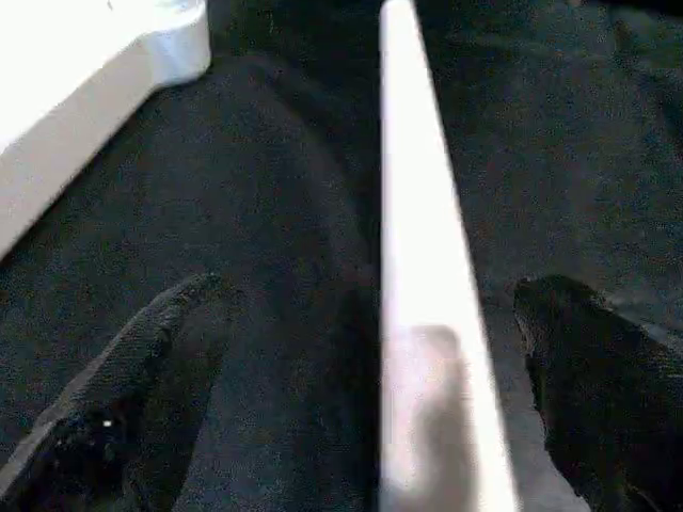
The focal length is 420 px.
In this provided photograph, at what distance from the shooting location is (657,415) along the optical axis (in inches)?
2.17

